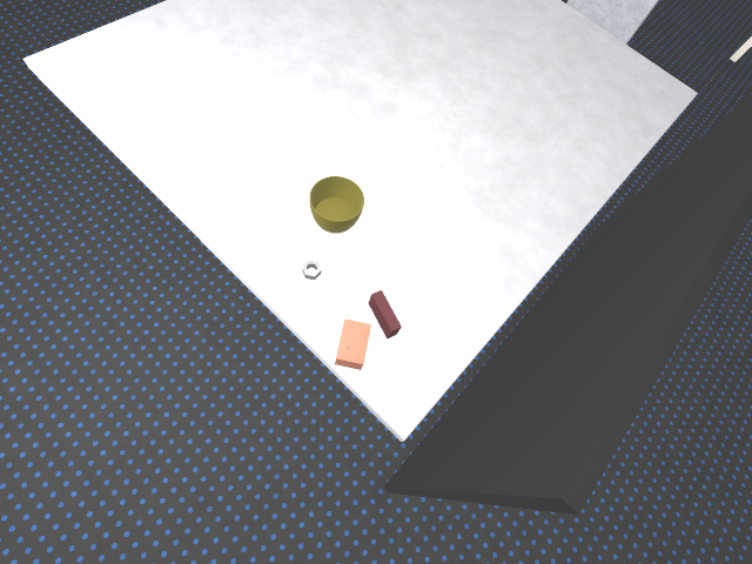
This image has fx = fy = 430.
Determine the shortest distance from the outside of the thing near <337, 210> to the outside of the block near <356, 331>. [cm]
19.1 centimetres
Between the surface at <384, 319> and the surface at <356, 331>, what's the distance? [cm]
5.7 centimetres
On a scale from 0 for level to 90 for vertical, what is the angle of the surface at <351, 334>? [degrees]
0°
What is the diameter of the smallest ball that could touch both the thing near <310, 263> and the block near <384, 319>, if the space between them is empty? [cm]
11.0 centimetres
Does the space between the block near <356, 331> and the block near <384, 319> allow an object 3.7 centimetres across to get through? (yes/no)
No
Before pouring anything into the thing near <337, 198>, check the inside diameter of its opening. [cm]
10.4 centimetres
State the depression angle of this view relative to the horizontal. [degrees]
64°
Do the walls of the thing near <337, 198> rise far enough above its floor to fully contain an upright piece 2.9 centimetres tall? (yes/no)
Yes
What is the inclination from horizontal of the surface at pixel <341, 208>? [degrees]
0°
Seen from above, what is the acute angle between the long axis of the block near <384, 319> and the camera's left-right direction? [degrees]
63°
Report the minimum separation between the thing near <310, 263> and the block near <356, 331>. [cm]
10.8 centimetres
